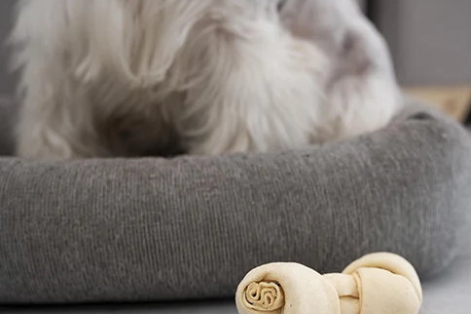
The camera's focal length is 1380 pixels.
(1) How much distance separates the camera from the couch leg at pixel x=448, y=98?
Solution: 146.6 centimeters
